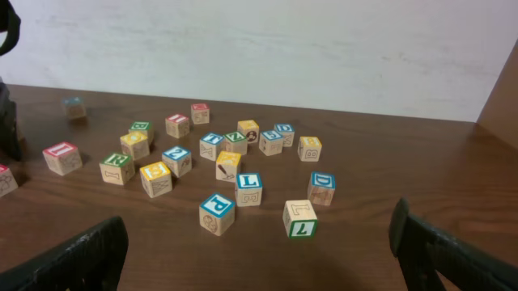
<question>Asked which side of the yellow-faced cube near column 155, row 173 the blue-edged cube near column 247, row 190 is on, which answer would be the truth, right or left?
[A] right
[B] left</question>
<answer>[A]</answer>
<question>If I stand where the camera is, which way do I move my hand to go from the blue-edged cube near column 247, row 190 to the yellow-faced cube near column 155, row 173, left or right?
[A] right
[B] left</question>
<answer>[B]</answer>
